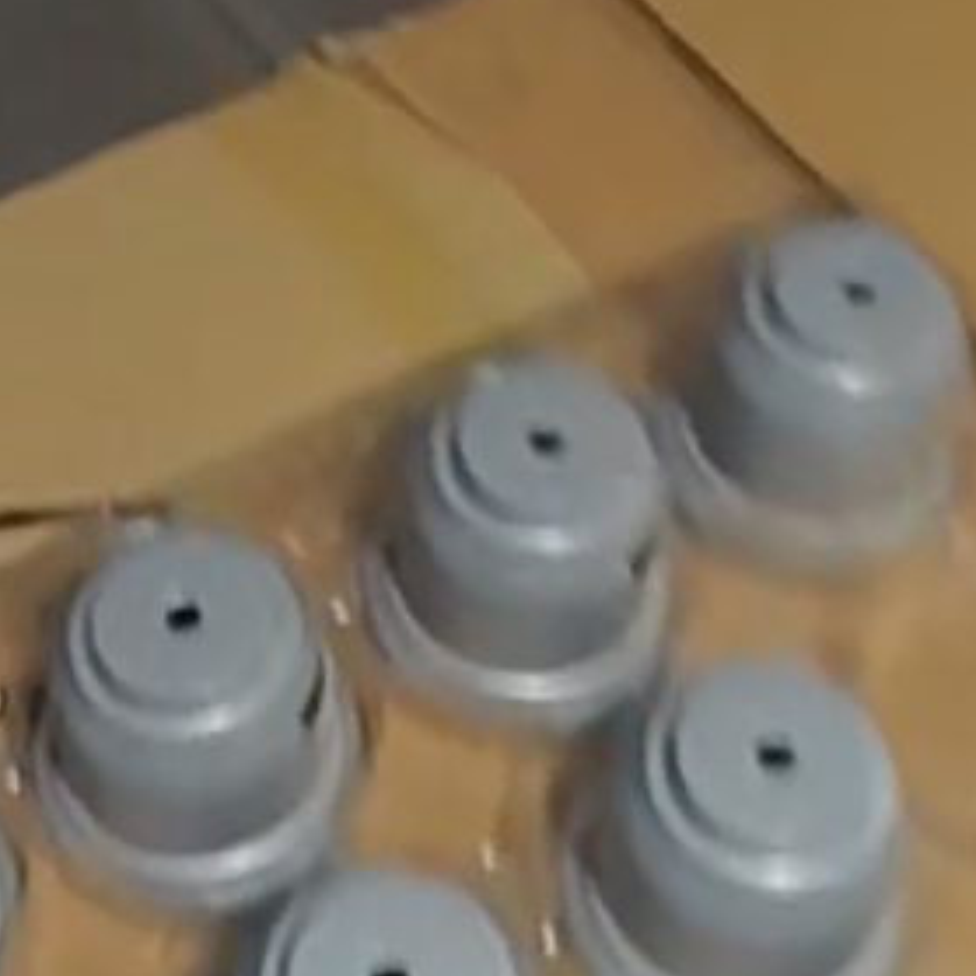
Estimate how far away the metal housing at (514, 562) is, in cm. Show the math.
Opposite edges: (519, 355), (521, 722)
Actual size ≈ 10.4 cm
Size in the image = √((521 - 519)² + (722 - 355)²) = 367 px
Focal length ≈ 2150 px
Depth = focal length × actual size / size in the image = 2150 × 10.4 / 367 = 60.9 cm
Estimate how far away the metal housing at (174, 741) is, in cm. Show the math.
Opposite edges: (196, 525), (196, 915)
Actual size ≈ 10.4 cm
Size in the image = 915 - 525 = 390 px
Depth = focal length × actual size / size in the image = 2150 × 10.4 / 390 = 57.3 cm
